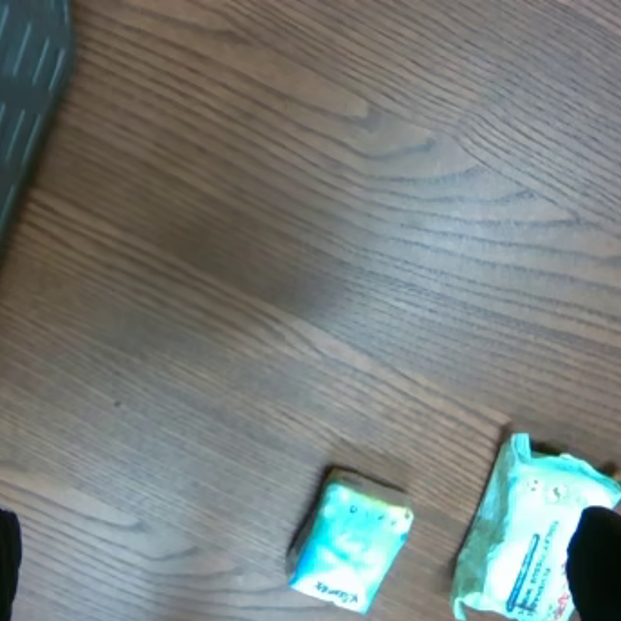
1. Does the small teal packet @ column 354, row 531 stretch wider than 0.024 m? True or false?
true
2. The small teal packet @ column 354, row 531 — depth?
Roughly 337 mm.
